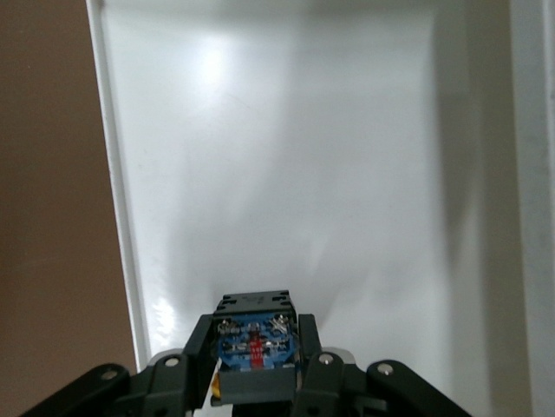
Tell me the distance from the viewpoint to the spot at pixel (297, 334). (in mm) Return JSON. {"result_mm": 147}
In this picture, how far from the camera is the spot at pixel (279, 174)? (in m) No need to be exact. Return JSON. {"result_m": 0.18}
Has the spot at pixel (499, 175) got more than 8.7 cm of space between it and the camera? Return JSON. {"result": true}
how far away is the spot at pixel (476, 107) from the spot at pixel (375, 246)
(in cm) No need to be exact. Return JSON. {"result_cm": 9}
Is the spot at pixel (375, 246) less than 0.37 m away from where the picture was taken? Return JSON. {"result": true}
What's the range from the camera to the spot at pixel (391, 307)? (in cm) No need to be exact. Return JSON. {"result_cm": 18}
